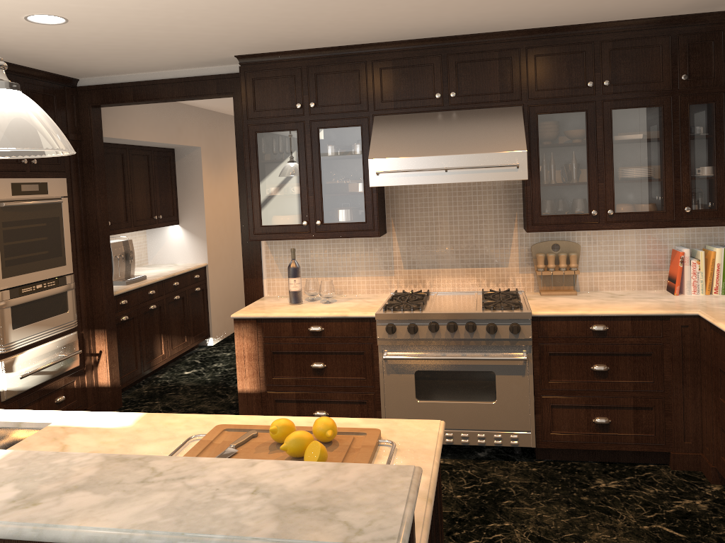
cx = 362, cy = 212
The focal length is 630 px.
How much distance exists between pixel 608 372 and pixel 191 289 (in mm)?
4264

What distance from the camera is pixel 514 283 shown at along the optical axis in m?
4.23

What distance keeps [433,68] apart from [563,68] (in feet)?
2.59

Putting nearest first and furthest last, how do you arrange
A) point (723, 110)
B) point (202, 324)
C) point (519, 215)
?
point (723, 110) → point (519, 215) → point (202, 324)

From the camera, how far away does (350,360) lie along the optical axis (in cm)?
386

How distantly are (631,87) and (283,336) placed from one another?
103 inches

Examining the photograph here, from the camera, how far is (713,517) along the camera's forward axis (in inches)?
119

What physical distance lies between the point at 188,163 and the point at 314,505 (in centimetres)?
595

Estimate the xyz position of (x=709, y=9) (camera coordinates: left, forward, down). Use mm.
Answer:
(-1977, 3565, -1159)

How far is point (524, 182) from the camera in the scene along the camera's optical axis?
3955mm

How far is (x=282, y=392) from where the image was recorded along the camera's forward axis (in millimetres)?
3952

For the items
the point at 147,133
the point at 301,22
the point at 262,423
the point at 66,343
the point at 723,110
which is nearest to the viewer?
the point at 262,423

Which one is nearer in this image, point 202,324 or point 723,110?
point 723,110

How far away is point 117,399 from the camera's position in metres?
4.95

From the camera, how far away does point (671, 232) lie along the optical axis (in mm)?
4029

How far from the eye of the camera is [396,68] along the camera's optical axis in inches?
158

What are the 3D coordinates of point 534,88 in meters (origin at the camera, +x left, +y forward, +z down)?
(-1.06, 3.85, -0.76)

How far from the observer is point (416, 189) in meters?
4.32

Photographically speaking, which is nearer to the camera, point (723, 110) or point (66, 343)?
point (723, 110)

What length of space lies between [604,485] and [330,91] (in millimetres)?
2828

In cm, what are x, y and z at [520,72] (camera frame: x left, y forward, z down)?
(-97, 386, -87)

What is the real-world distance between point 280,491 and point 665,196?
128 inches
